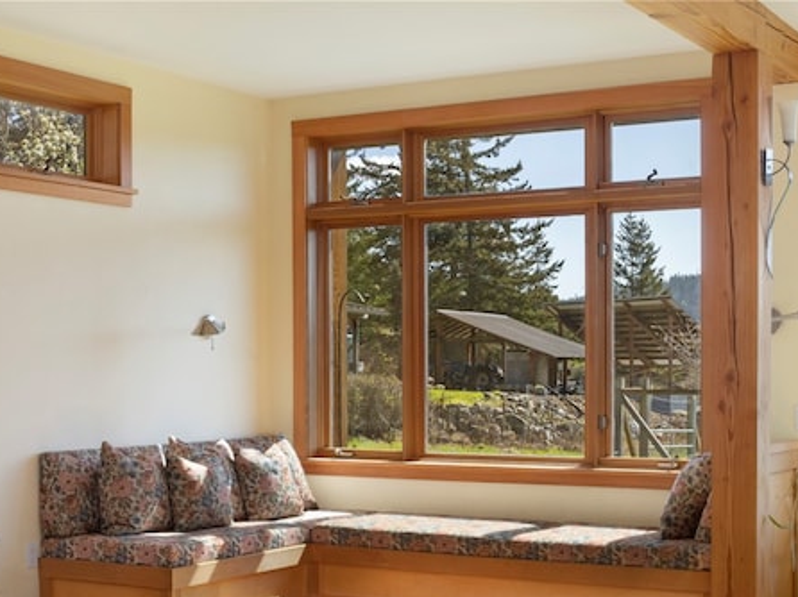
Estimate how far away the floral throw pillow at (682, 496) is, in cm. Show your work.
Opposite edges: (704, 452), (672, 540)
Real size ≈ 39.8 cm
Apparent size = √((704 - 672)² + (540 - 452)²) = 94 px
Focal length ≈ 1350 px
Depth = focal length · real size / apparent size = 1350 · 39.8 / 94 = 571.6 cm
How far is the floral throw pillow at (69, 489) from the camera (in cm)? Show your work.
Opposite edges: (69, 450), (69, 537)
Real size ≈ 38.7 cm
Apparent size = 537 - 450 = 87 px
Depth = focal length · real size / apparent size = 1350 · 38.7 / 87 = 600.5 cm
